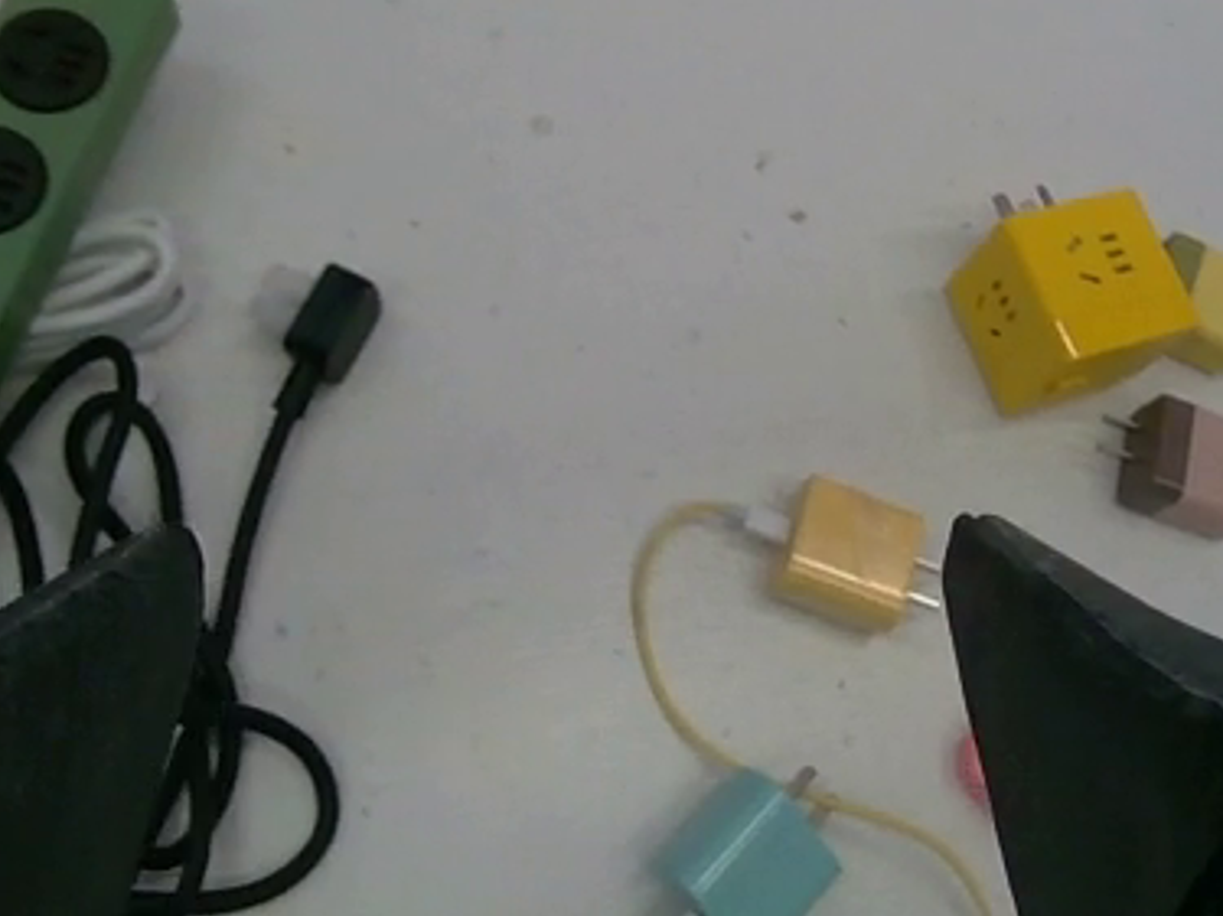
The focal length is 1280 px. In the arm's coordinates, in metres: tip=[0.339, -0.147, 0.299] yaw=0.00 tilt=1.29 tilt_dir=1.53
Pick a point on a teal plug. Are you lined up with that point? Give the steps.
Teal plug: at (745, 858)
Spot straight below the gripper: (478, 796)
Gap right in the image ≈ 0.078 m
Gap up in the image ≈ -0.020 m
Image right, in the arm's axes = (cos(yaw), sin(yaw)) = (cos(0.00), sin(0.00)) = (1.000, 0.000)
Image up, in the arm's axes = (-sin(yaw), cos(yaw)) = (0.000, 1.000)
Move = gap right × image right + gap up × image up = 0.078 × (1.000, 0.000) + (-0.020) × (0.000, 1.000) = (0.078, -0.020) m
Goal = tip + move = (0.339, -0.147) + (0.078, -0.020) = (0.417, -0.167) m
Length of the move = √(0.078² + (-0.020)²) = 0.081 m
Lined up (within 0.02 m)? 0.081 ≥ 0.02, so no
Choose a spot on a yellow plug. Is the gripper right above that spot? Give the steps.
Yellow plug: at (1071, 298)
Spot straight below the gripper: (478, 796)
Gap right in the image ≈ 0.196 m
Gap up in the image ≈ 0.161 m
Image right, in the arm's axes = (cos(yaw), sin(yaw)) = (cos(0.00), sin(0.00)) = (1.000, 0.000)
Image up, in the arm's axes = (-sin(yaw), cos(yaw)) = (0.000, 1.000)
Move = gap right × image right + gap up × image up = 0.196 × (1.000, 0.000) + 0.161 × (0.000, 1.000) = (0.196, 0.161) m
Goal = tip + move = (0.339, -0.147) + (0.196, 0.161) = (0.535, 0.014) m
Length of the move = √(0.196² + 0.161²) = 0.254 m
Lined up (within 0.02 m)? 0.254 ≥ 0.02, so no
